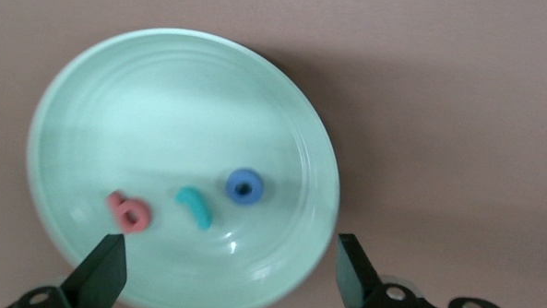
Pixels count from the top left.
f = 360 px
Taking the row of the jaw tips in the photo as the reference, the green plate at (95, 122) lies above it.
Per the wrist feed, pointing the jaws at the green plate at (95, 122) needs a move up.
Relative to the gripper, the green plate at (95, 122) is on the left.
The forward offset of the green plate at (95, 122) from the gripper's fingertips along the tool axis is 7.5 cm.
